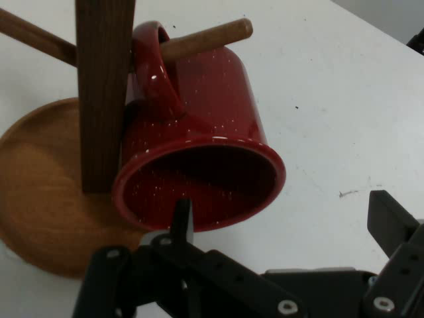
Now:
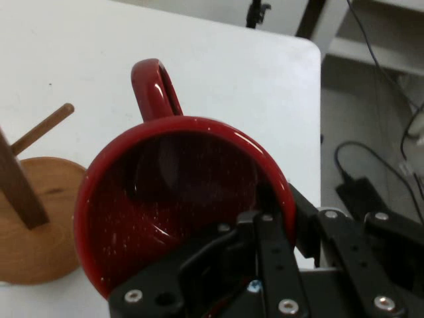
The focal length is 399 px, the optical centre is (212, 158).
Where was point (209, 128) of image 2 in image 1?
moved
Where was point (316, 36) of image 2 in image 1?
out of view
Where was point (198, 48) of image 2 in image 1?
[360, 56]
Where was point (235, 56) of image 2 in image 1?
[403, 83]
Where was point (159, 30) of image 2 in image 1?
[318, 19]
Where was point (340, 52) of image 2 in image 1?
out of view
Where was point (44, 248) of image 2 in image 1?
[94, 226]
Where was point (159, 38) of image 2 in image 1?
[317, 27]
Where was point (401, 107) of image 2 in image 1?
out of view
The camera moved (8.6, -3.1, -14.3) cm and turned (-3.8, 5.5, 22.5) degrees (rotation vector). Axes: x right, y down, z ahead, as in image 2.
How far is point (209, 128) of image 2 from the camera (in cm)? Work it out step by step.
In image 1: it moved, so can't triangulate
Estimated depth ≈ 16.1 cm
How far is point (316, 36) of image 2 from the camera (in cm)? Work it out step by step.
In image 1: out of view, so can't triangulate
Estimated depth ≈ 112.8 cm
